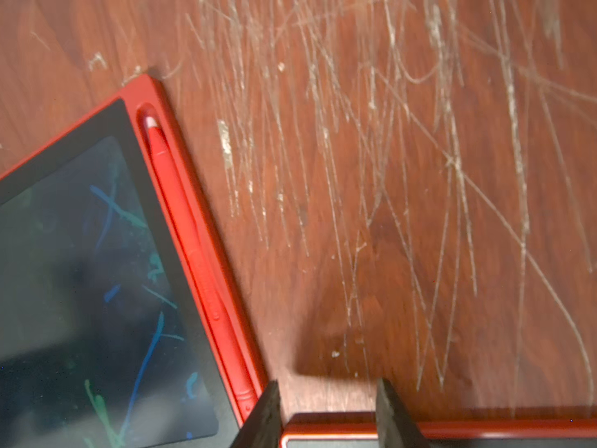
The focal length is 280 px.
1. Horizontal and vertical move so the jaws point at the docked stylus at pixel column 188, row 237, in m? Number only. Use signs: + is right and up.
-0.056, 0.043
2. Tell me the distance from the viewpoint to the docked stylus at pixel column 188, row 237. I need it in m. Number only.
0.105
